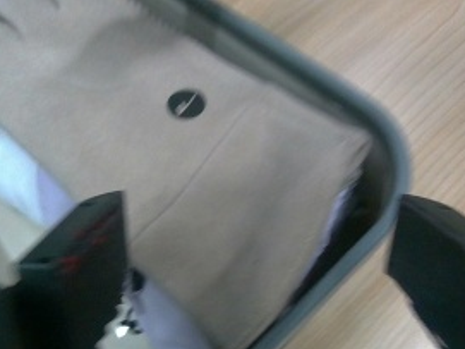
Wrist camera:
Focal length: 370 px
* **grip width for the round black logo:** 14mm
